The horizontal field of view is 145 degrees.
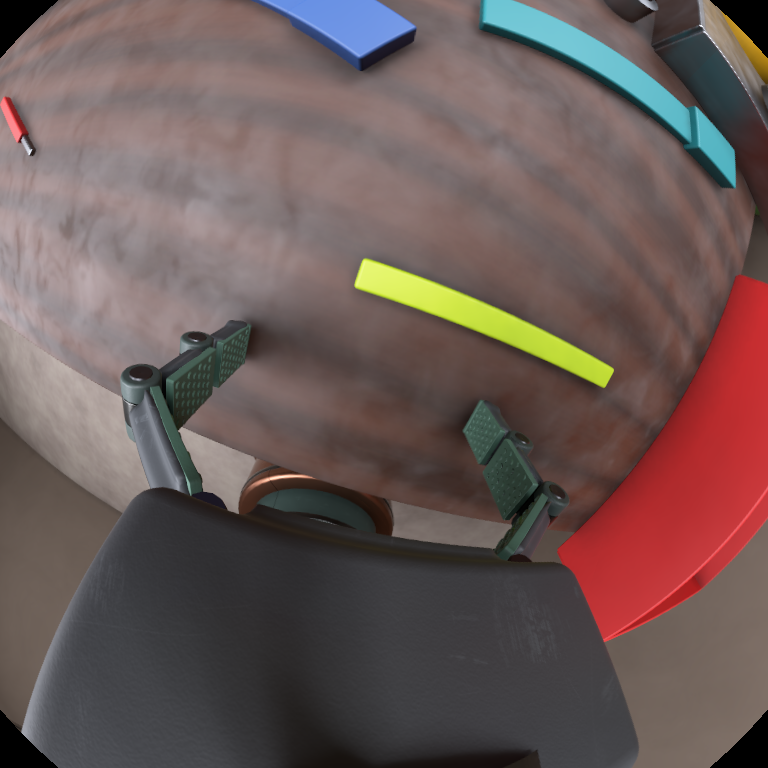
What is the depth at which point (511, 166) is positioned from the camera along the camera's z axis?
0.397 feet

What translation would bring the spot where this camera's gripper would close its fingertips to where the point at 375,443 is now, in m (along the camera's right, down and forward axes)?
(0.006, 0.040, 0.024)

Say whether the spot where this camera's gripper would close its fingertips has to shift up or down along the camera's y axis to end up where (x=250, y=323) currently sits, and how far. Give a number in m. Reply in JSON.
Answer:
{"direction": "up", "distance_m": 0.032}

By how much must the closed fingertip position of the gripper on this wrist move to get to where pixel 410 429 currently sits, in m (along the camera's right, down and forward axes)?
(0.028, 0.030, 0.020)

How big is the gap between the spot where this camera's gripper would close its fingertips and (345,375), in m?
0.012

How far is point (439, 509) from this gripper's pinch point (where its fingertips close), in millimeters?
129

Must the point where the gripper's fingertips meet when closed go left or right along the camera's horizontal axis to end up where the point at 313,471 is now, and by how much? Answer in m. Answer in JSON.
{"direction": "left", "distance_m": 0.039}

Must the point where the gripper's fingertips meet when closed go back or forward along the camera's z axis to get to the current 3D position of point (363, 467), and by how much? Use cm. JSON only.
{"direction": "forward", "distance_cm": 3.3}

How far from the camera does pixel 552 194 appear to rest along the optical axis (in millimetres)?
127

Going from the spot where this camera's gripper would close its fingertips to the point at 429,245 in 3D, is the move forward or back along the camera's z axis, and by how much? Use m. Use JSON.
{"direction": "back", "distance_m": 0.028}

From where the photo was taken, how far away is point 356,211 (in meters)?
0.133

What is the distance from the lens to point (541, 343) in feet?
0.518

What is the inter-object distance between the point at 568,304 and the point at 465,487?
0.149 meters

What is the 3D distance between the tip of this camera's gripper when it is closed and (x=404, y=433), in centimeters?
4.6

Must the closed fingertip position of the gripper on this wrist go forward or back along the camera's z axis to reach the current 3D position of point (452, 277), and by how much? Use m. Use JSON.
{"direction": "back", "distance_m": 0.021}

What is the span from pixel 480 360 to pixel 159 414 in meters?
0.159

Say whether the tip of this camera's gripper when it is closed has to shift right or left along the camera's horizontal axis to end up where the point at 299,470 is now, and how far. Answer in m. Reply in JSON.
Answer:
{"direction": "left", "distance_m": 0.049}

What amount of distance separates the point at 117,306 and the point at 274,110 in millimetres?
157

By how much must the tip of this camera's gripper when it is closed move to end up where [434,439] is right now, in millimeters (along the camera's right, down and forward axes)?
(44, 38, 24)

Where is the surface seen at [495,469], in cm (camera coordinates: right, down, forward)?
(5.6, 4.3, 14.1)
